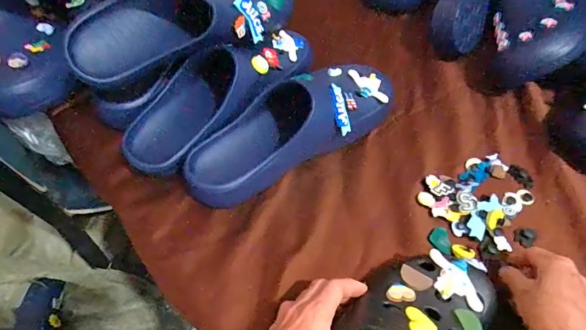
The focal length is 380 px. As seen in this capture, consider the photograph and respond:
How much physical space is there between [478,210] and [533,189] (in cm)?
9.3

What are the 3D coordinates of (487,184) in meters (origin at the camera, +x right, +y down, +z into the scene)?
(0.251, 0.025, 0.491)

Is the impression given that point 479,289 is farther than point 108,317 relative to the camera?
No

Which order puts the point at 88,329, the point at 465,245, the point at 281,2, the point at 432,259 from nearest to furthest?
the point at 432,259
the point at 465,245
the point at 281,2
the point at 88,329

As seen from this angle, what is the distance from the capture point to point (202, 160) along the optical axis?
45.0 centimetres

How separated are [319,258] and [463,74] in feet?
1.252

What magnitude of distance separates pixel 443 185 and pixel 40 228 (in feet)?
2.870

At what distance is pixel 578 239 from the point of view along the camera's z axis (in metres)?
0.455

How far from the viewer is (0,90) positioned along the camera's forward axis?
48.6 cm

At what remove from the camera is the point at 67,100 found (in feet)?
1.759

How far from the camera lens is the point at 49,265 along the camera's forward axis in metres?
0.815

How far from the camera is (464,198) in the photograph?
18.15 inches

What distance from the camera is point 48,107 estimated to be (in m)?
0.524

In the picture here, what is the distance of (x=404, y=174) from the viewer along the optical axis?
493mm

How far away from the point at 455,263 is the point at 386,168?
0.159m

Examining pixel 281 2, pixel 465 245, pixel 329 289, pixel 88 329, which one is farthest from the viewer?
pixel 88 329

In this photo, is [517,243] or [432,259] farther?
[517,243]

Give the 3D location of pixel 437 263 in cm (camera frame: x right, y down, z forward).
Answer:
(14.3, 9.7, 37.5)

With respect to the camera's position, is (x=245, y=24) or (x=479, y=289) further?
(x=245, y=24)

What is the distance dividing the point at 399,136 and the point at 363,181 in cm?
9.4

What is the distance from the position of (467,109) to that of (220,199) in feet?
1.255

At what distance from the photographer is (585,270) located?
43.2cm

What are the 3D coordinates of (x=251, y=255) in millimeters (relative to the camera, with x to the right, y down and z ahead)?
(-46, 100, 423)
